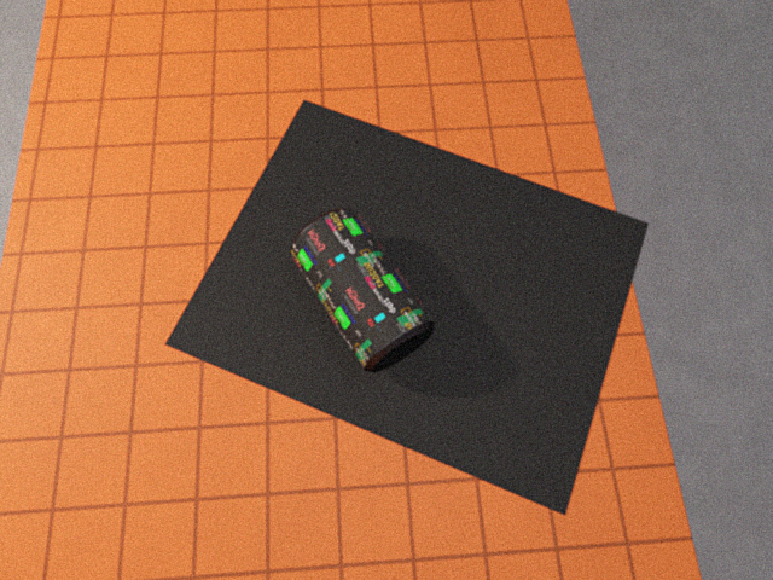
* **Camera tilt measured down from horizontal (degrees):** 69 deg
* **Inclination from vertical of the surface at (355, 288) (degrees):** 74 deg
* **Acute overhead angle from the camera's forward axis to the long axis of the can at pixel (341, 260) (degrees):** 35 deg
